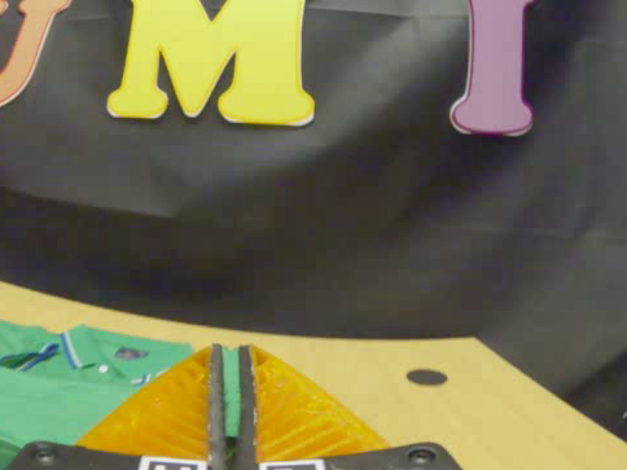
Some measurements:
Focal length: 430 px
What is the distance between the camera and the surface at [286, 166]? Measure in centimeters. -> 59.6 cm
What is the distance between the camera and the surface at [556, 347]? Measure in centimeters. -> 59.5 cm
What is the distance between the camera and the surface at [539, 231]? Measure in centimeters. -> 60.3 cm
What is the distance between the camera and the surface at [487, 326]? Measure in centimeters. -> 65.2 cm
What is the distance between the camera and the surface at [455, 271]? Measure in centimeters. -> 63.6 cm
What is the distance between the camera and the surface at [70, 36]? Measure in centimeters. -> 57.1 cm
